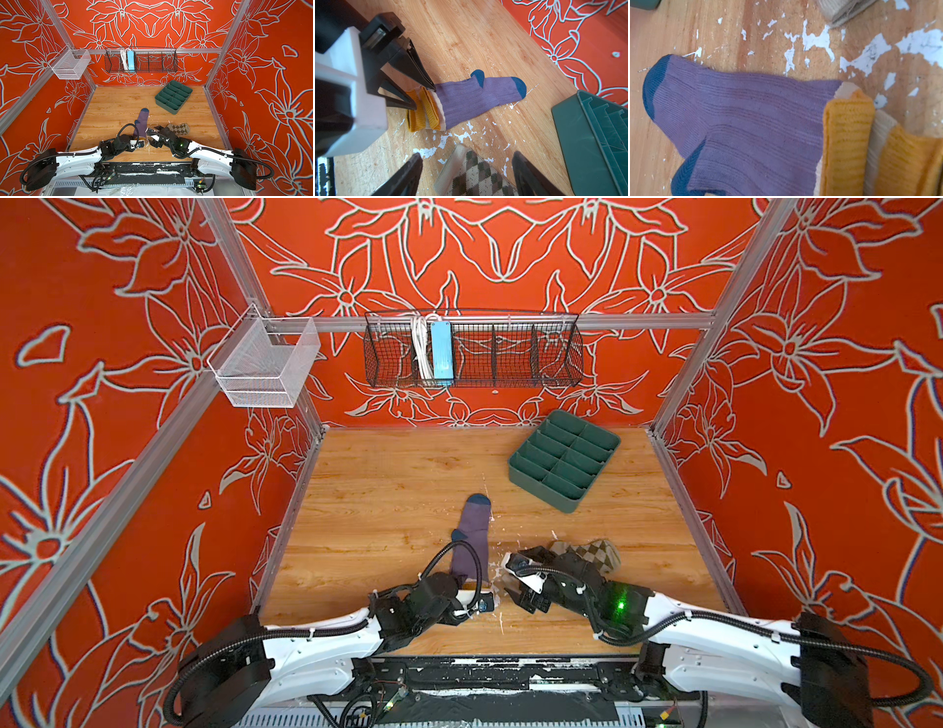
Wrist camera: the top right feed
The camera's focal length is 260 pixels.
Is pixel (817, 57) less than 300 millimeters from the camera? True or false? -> true
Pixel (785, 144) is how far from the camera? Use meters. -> 0.172 meters
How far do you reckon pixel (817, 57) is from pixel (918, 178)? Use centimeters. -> 8.9 centimeters
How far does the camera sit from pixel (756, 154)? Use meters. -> 0.188 meters
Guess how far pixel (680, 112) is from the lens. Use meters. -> 0.270 meters
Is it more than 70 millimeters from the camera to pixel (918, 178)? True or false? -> true
